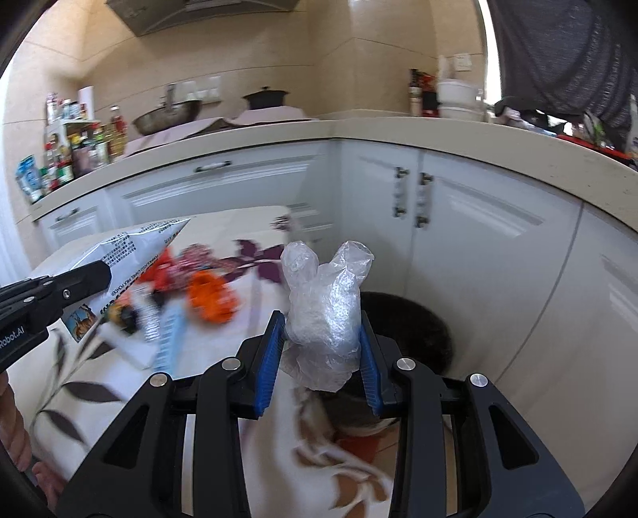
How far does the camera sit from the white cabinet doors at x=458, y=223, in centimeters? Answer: ~40.6 centimeters
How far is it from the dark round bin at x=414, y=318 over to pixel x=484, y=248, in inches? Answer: ~8.0 inches
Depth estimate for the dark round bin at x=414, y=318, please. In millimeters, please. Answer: ~472 millimeters
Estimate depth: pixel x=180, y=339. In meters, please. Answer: ~0.187 meters
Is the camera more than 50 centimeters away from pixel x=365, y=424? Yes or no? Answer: no
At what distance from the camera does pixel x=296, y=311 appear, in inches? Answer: ~4.1 inches
